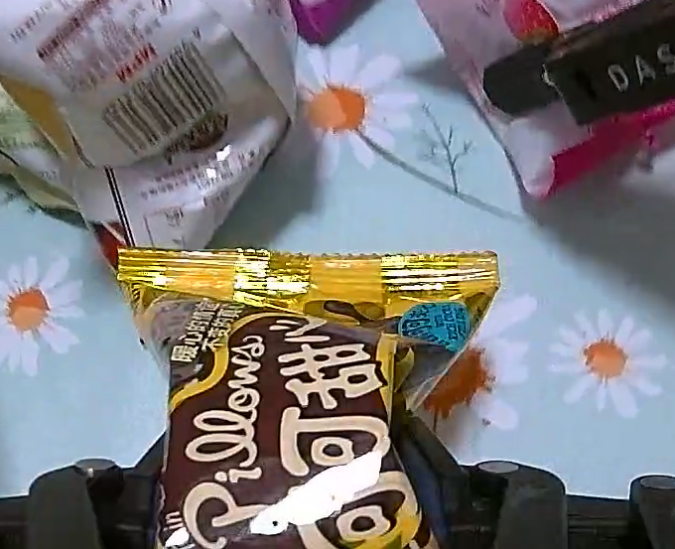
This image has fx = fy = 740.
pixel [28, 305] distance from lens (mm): 232
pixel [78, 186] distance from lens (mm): 187
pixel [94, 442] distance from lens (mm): 210
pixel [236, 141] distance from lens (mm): 202
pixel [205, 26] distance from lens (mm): 170
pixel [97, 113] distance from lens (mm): 167
